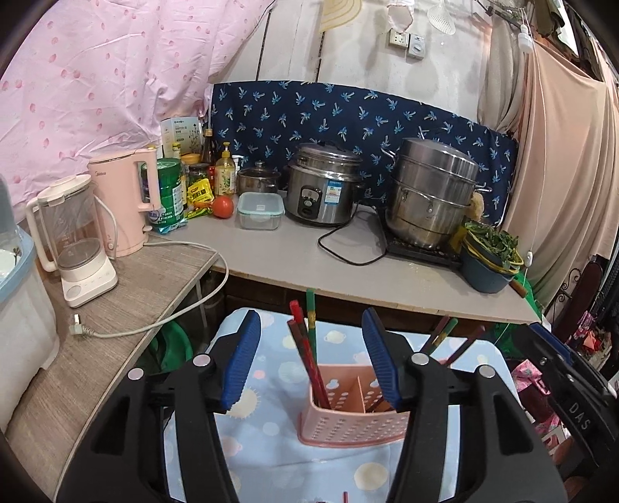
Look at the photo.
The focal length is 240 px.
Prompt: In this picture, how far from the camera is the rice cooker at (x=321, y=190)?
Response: Roughly 73.2cm.

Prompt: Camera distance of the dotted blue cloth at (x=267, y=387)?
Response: Roughly 34.5cm.

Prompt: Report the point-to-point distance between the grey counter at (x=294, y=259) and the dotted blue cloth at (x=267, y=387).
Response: Roughly 34.8cm.

